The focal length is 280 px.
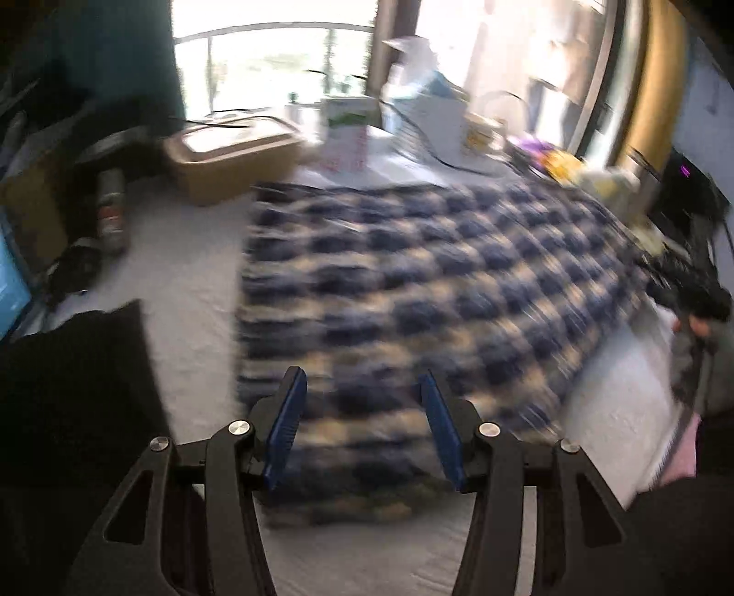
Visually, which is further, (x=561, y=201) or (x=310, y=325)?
(x=561, y=201)

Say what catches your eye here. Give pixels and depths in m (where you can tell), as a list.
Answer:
- plaid pants (413, 293): 0.193 m
- dark can (113, 210)
- tan box (230, 156): 0.226 m

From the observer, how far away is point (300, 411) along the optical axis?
102 millimetres

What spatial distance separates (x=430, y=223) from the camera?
25.1 cm

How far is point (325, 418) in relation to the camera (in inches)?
5.29

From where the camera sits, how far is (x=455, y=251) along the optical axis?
0.741ft

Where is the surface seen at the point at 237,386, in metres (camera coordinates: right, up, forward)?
(-0.074, -0.048, 0.146)

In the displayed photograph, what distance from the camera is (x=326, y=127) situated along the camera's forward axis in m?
0.280

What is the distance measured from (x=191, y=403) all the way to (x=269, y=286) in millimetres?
95

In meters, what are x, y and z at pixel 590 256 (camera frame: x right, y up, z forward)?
(0.259, 0.054, 0.243)

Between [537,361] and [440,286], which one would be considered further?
[440,286]

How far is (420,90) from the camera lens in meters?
0.309

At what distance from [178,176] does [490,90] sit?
229.9 centimetres

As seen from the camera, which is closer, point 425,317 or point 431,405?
point 431,405

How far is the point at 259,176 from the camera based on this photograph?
0.277 meters

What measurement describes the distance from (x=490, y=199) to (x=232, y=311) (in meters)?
0.288

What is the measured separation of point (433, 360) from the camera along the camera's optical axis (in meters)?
0.164

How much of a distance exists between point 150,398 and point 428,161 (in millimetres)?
451
